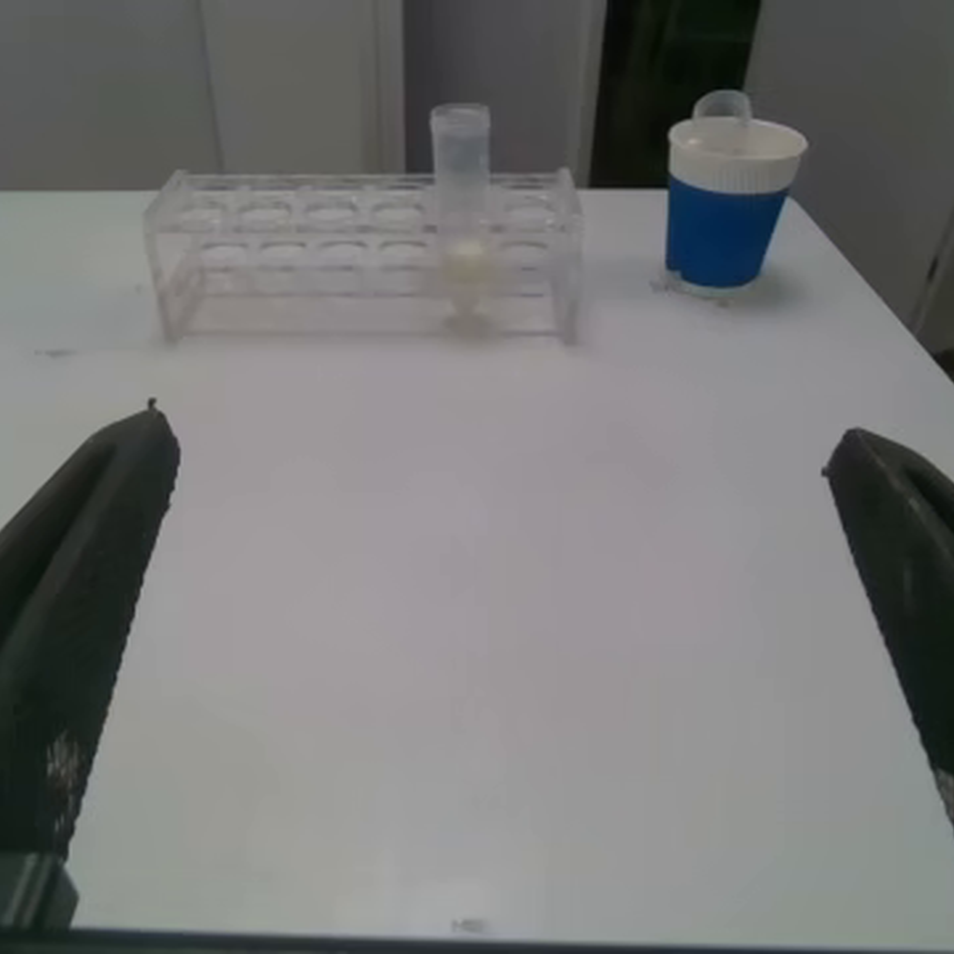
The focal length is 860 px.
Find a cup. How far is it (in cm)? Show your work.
Pixel: (735, 157)
Edges: (670, 175), (777, 215)
Size in pixels = sqrt((777 - 670)^2 + (215 - 175)^2) = 114 px
True size ≈ 6.6 cm
Distance from the camera = focal length * true size / size in pixels = 860 * 6.6 / 114 = 49.8 cm
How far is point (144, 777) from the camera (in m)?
0.282
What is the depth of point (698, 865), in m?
0.257
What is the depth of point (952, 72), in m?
1.380
